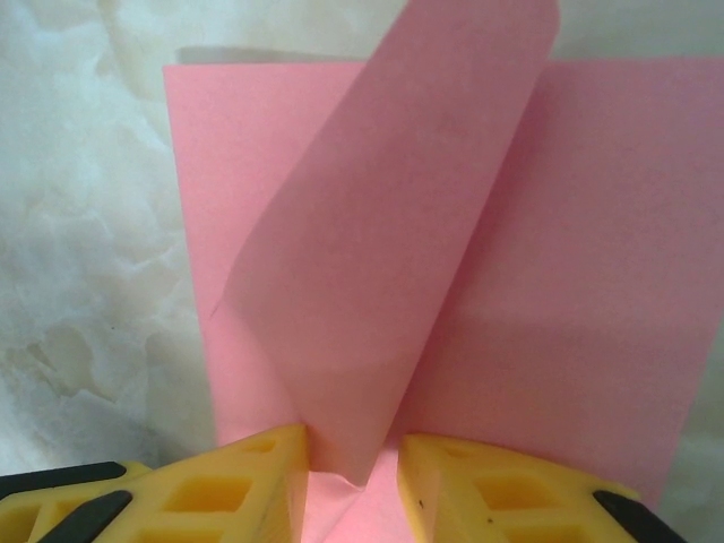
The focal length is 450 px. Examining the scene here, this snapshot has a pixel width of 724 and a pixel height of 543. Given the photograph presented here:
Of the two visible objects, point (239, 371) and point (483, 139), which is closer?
point (483, 139)

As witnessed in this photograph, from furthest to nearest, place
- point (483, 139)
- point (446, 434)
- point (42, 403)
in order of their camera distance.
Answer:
point (42, 403), point (446, 434), point (483, 139)

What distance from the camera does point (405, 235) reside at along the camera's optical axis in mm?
67

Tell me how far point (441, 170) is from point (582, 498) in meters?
0.049

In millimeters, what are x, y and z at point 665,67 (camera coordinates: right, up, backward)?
(34, 23, -49)

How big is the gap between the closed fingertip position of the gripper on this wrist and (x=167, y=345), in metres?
0.052

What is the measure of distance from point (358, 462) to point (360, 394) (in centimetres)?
1.7

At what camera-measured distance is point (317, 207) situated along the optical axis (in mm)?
72

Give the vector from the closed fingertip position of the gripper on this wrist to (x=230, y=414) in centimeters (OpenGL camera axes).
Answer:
(-3.1, 0.4, -0.8)

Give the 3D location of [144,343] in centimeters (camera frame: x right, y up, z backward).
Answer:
(-5.4, -1.7, -10.9)

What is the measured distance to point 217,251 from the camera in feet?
0.284

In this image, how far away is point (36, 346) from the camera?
5.44 inches

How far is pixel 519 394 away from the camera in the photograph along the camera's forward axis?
68mm

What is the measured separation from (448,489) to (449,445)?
0.046 ft

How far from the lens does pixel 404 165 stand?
6.3 centimetres

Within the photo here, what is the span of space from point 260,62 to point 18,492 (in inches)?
4.61

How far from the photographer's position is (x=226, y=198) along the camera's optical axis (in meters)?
0.081

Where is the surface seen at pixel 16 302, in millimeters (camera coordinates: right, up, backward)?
(-106, -8, -135)

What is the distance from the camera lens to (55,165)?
104mm

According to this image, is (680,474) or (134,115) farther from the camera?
(134,115)

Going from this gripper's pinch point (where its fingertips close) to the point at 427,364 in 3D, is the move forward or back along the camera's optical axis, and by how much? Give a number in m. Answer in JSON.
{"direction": "back", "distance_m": 0.020}

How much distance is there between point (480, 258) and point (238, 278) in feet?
0.153

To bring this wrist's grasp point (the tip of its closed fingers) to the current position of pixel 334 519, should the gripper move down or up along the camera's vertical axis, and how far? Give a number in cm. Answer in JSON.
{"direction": "down", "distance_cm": 1.8}

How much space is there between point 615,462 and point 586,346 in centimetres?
1.9

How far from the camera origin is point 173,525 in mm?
57

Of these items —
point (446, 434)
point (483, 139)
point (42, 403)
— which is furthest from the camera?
point (42, 403)

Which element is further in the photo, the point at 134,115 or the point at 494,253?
the point at 134,115
